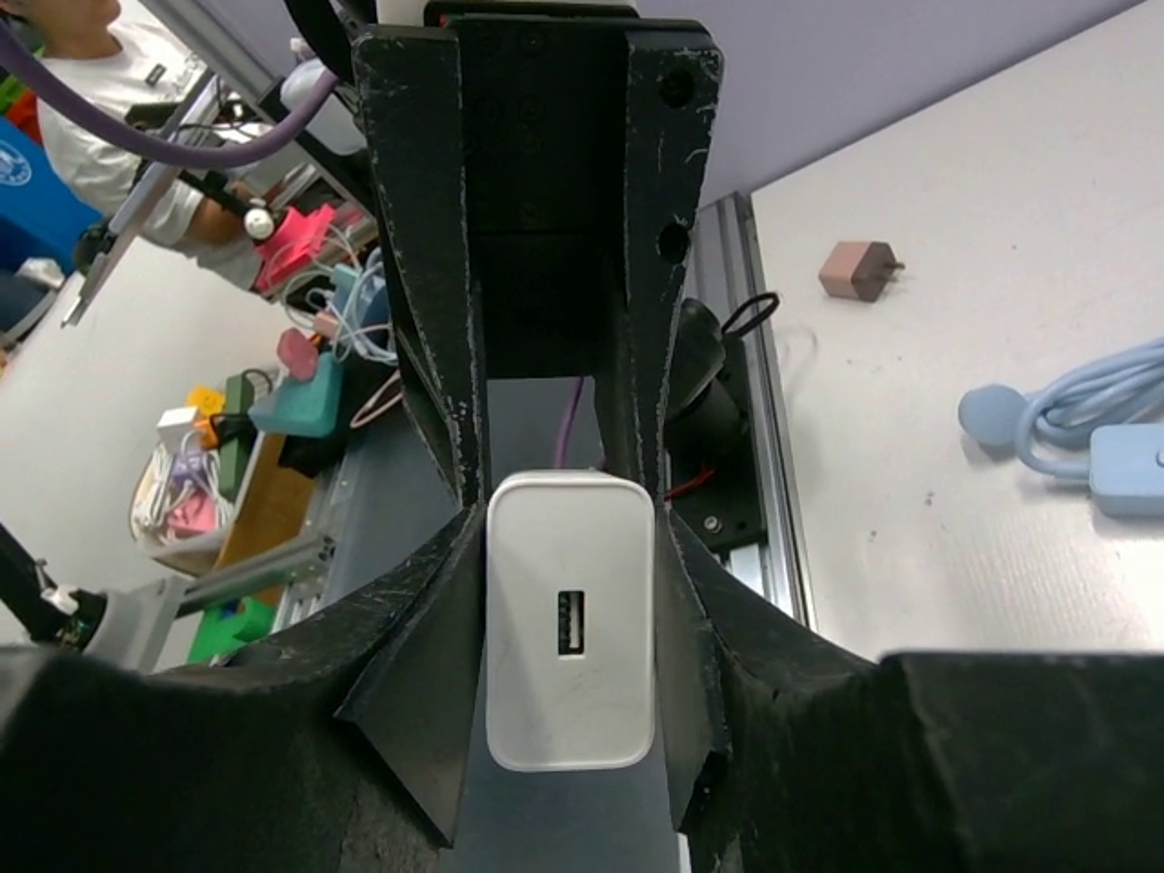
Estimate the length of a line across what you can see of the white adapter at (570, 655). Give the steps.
Actual size ~ 5.5 cm
Opposite edges: (570, 471), (570, 770)
Size in pixels = 770 - 471 = 299 px
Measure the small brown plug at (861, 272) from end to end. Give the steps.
Actual size ~ 5.7 cm
Opposite edges: (821, 272), (895, 272)
Size in pixels = 895 - 821 = 74 px
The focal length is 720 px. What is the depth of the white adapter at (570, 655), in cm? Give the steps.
Depth = focal length * actual size / size in pixels = 720 * 5.5 / 299 = 13.2 cm
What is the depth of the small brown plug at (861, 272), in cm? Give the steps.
Depth = focal length * actual size / size in pixels = 720 * 5.7 / 74 = 55.5 cm
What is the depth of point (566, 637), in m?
0.13
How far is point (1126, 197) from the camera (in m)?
0.48
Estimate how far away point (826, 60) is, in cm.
62.3
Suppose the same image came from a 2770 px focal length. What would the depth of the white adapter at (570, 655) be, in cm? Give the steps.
Depth = focal length * actual size / size in pixels = 2770 * 5.5 / 299 = 51.0 cm
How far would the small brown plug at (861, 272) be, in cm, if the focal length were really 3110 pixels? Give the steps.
Depth = focal length * actual size / size in pixels = 3110 * 5.7 / 74 = 239.6 cm
